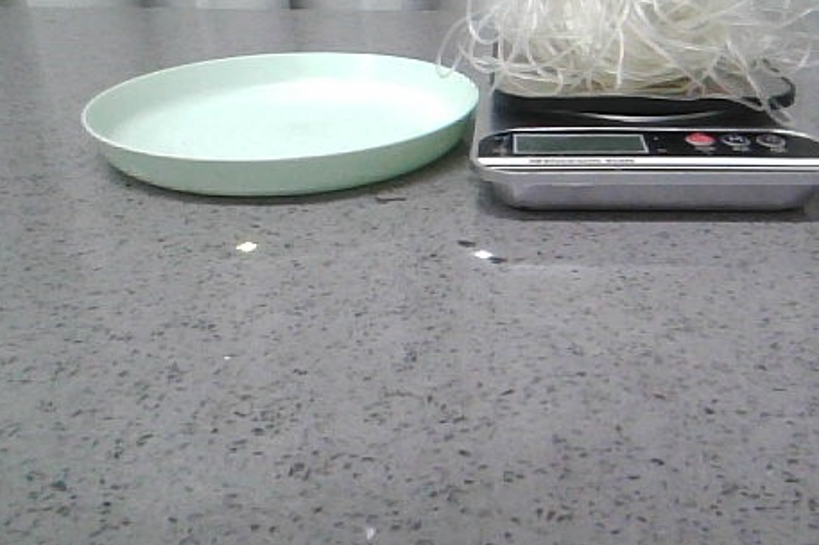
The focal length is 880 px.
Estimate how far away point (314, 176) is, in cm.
35.4
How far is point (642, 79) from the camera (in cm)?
37.0
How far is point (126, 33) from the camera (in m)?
0.79
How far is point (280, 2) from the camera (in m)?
0.78
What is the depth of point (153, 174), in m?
0.36
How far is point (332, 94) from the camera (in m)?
0.51
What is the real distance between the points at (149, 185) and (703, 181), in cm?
22.7
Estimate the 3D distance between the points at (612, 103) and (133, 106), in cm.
24.5
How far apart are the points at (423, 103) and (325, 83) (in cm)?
6.5
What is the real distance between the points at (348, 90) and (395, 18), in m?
0.28
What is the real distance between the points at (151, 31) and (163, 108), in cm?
41.3
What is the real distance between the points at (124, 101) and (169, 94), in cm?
3.1
